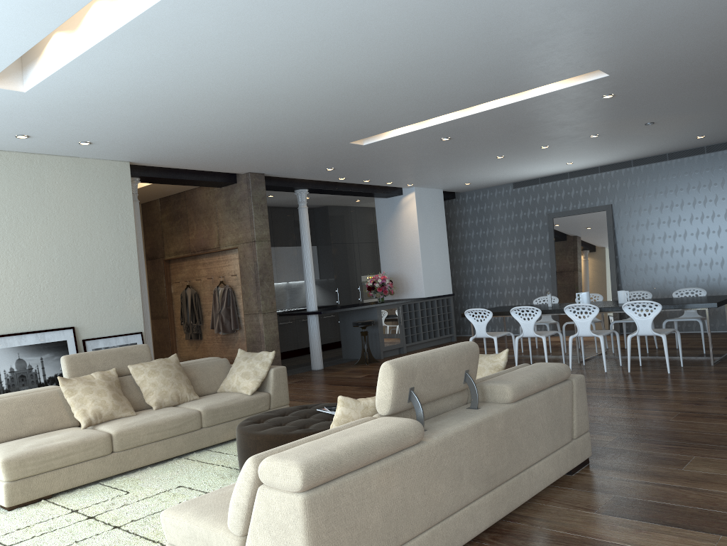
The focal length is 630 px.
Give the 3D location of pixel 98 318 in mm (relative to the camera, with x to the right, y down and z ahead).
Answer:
(-2952, 502, 7008)

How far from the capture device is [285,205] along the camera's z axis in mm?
12659

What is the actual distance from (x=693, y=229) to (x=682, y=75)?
505cm

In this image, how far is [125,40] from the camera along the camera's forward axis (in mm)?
4014

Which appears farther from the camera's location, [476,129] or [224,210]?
[224,210]

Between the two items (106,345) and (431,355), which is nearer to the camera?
(431,355)

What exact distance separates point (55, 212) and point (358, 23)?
4.32m

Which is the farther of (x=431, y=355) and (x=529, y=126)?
(x=529, y=126)

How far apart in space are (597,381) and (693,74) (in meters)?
3.27

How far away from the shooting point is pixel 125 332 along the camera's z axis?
723cm

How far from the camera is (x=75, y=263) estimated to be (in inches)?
270

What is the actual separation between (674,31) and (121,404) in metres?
5.25

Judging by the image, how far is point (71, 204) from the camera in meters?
6.88

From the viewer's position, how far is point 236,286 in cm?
926

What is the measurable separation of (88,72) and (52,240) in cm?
281

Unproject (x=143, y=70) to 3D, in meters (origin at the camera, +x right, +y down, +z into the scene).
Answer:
(-1.59, -1.46, 4.56)

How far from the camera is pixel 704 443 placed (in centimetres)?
436

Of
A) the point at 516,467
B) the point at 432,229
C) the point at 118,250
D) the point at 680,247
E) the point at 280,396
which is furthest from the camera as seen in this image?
the point at 432,229

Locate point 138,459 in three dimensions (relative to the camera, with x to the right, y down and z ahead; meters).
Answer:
(-1.75, 1.45, 4.91)

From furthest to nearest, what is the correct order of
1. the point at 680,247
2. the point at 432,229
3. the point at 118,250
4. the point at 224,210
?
the point at 432,229 > the point at 680,247 > the point at 224,210 > the point at 118,250

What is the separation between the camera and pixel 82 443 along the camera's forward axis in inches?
181

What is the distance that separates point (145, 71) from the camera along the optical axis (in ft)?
15.0

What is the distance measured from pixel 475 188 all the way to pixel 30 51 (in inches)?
368
